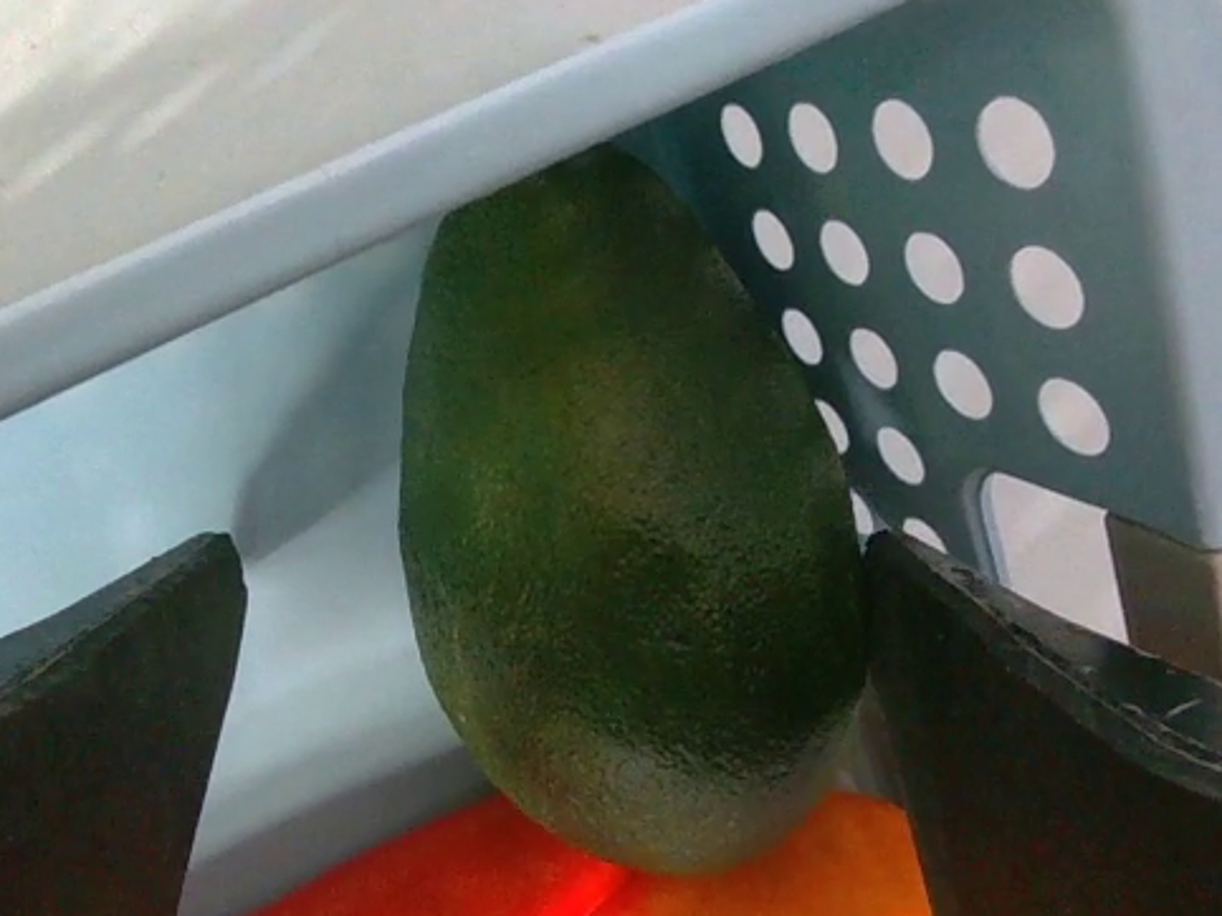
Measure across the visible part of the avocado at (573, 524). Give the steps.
Real size: about 5.6 cm
Endpoints: (403, 560), (841, 469)
Size in pixels = sqrt((841 - 403)^2 + (560 - 469)^2) = 447 px
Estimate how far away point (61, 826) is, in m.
0.094
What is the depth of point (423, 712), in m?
0.174
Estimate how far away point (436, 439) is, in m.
0.133
